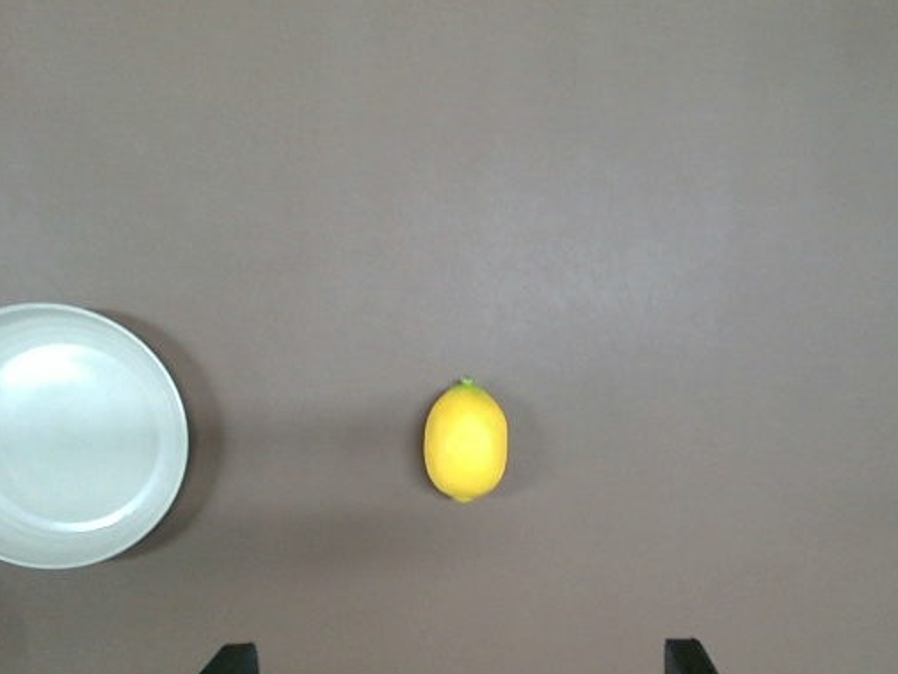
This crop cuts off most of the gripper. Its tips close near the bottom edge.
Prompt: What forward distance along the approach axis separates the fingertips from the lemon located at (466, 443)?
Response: 13.1 in

